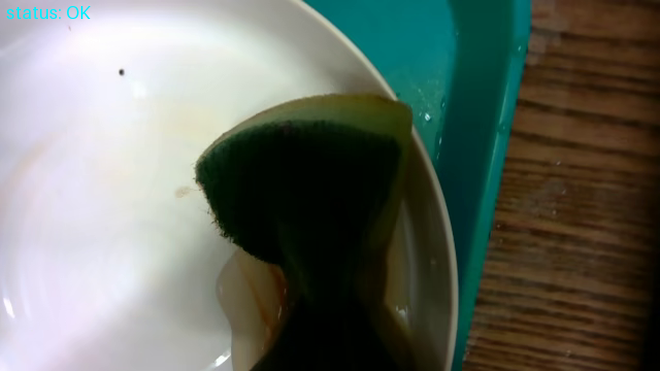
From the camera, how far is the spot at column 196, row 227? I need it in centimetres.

Depth: 10.7 centimetres.

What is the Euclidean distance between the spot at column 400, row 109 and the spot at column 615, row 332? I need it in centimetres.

Somewhere around 9.6 centimetres.

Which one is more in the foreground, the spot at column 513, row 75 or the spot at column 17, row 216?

Should be the spot at column 513, row 75.

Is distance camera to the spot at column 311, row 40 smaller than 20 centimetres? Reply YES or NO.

YES.

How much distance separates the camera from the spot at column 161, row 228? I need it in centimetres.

Close to 10.8 centimetres.

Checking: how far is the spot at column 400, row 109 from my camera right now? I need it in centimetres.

Close to 10.1 centimetres.

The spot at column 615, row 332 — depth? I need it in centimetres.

Around 10.3 centimetres.

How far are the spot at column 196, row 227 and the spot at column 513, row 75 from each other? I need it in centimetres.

It's about 10.1 centimetres.

